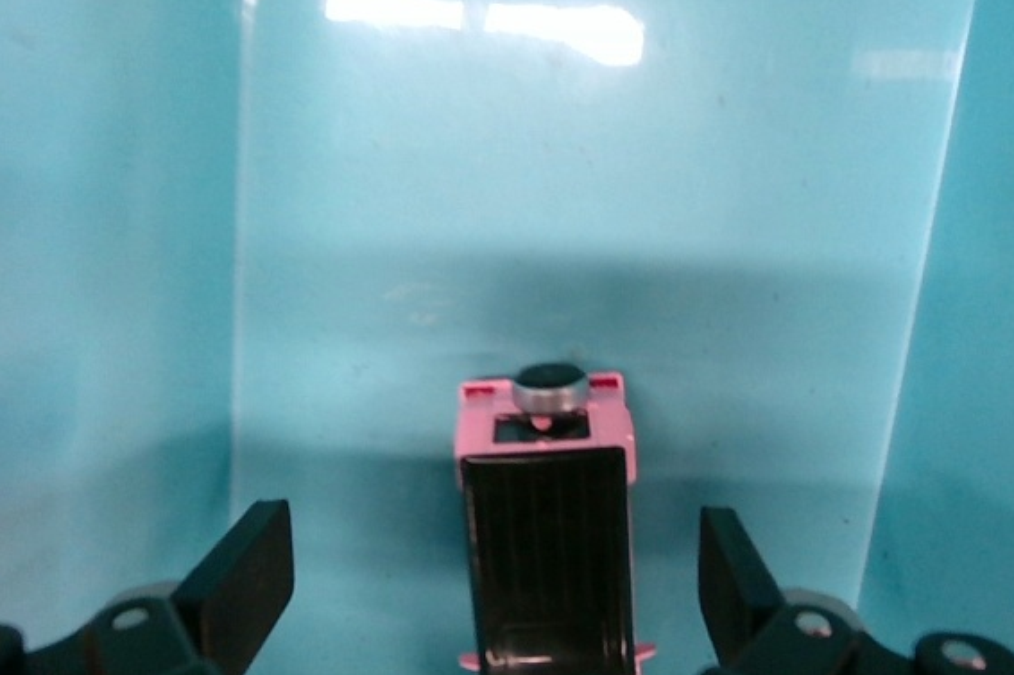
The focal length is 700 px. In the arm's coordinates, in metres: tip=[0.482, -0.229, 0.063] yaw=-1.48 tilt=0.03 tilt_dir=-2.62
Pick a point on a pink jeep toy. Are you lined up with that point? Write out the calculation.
Pink jeep toy: at (547, 548)
Spot straight below the gripper: (504, 495)
Gap right in the picture ≈ 0.012 m
Gap up in the picture ≈ -0.015 m
Picture right, in the arm's axes = (cos(yaw), sin(yaw)) = (cos(-1.48), sin(-1.48)) = (0.091, -0.996)
Picture up, in the arm's axes = (-sin(yaw), cos(yaw)) = (0.996, 0.091)
Move = gap right · picture right + gap up · picture up = 0.012 · (0.091, -0.996) + (-0.015) · (0.996, 0.091) = (-0.014, -0.013) m
Target = tip + move = (0.482, -0.229) + (-0.014, -0.013) = (0.468, -0.242) m
Length of the move = √((-0.014)² + (-0.013)²) = 0.019 m
Lined up (within 0.02 m)? 0.019 < 0.02, so yes
